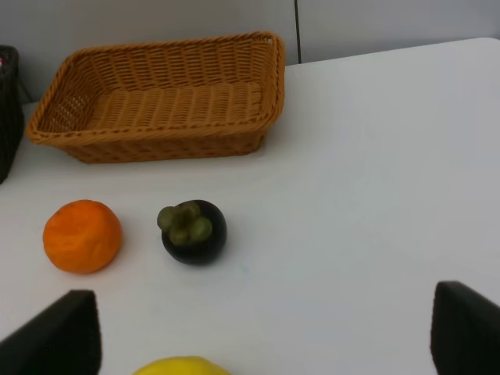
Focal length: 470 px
1. To push the yellow lemon off the farther of the photo's left and right edges, which side of it do I poke, left or right?
left
2. If the camera pans left, will the yellow lemon drift toward the middle of the frame?
yes
3. With a gradient filter shading the lower part of the frame, which of the yellow lemon or the mangosteen receives heavier shading?
the yellow lemon
4. Turn the image upside down: which of the yellow lemon or the mangosteen would now appear higher?
the yellow lemon
